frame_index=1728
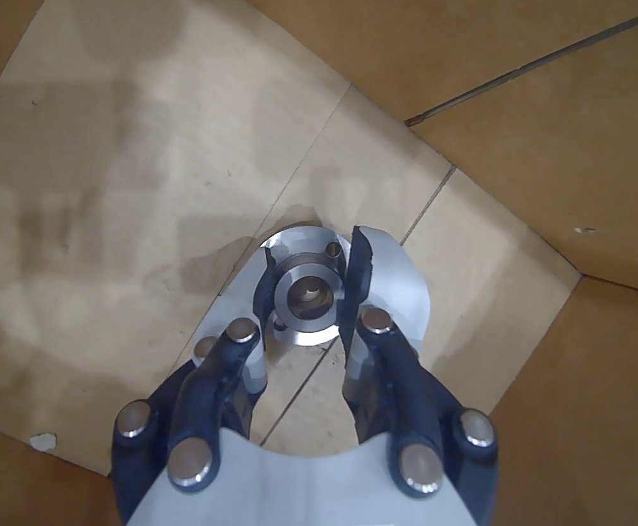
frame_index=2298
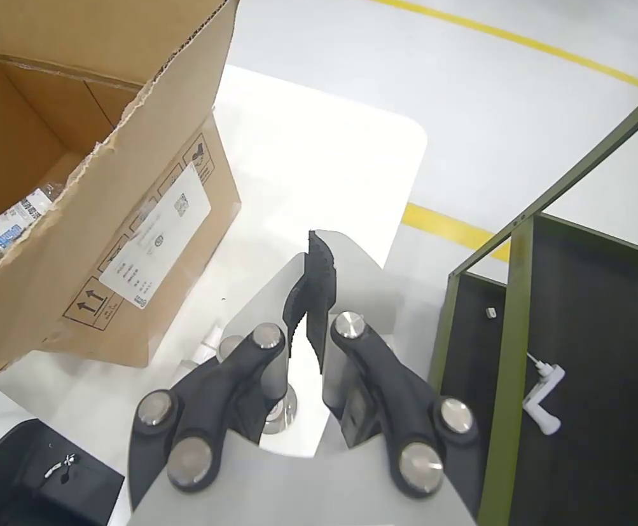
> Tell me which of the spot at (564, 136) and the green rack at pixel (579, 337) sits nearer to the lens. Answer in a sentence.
The nearer to the camera, of the spot at (564, 136) and the green rack at pixel (579, 337), is the green rack at pixel (579, 337).
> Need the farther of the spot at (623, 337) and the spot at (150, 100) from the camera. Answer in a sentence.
From the camera's viewpoint, the farther of the spot at (623, 337) and the spot at (150, 100) is the spot at (623, 337).
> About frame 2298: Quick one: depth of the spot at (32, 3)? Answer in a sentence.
The spot at (32, 3) has a depth from the camera of 26.4 cm.
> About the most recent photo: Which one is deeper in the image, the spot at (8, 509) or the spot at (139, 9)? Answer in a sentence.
When the spot at (139, 9) and the spot at (8, 509) are compared by camera distance, the farther is the spot at (8, 509).
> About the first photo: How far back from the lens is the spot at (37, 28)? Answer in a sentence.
The spot at (37, 28) is at a depth of 10.3 cm.
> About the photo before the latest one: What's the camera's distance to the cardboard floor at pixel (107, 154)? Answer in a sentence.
The distance from the camera to the cardboard floor at pixel (107, 154) is 11.8 cm.
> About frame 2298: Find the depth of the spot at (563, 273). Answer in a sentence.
Relative to the camera, the spot at (563, 273) sits at a depth of 61.0 cm.
